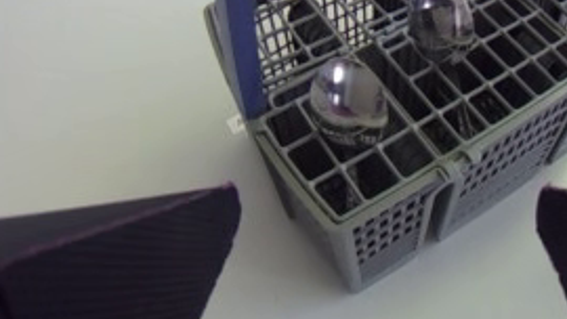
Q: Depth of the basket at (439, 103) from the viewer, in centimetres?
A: 20.8 centimetres
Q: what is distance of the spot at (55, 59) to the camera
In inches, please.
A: 16.9 inches
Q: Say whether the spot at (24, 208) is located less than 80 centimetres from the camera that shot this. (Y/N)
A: Y
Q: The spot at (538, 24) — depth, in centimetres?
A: 20.9 centimetres
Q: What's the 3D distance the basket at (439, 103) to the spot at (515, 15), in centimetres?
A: 6.4 centimetres
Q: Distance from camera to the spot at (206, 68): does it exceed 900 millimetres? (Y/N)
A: N
